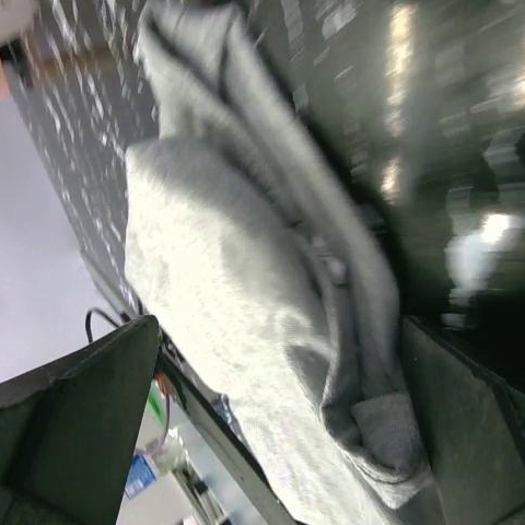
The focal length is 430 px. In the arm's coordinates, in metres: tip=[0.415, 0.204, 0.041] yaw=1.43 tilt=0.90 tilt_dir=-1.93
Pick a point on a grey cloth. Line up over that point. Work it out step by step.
Grey cloth: at (257, 263)
Spot straight below the gripper: (287, 316)
Offset right in the picture ≈ -0.018 m
Offset up in the picture ≈ 0.013 m
Picture right, in the arm's axes = (cos(yaw), sin(yaw)) = (cos(1.43), sin(1.43)) = (0.140, 0.990)
Picture up, in the arm's axes = (-sin(yaw), cos(yaw)) = (-0.990, 0.140)
Move = offset right × picture right + offset up × picture up = -0.018 × (0.140, 0.990) + 0.013 × (-0.990, 0.140) = (-0.015, -0.016) m
Target = tip + move = (0.415, 0.204) + (-0.015, -0.016) = (0.400, 0.188) m
Distance to move = √((-0.015)² + (-0.016)²) = 0.022 m
Lined up to begin with (within 0.02 m)? 0.022 ≥ 0.02, so no
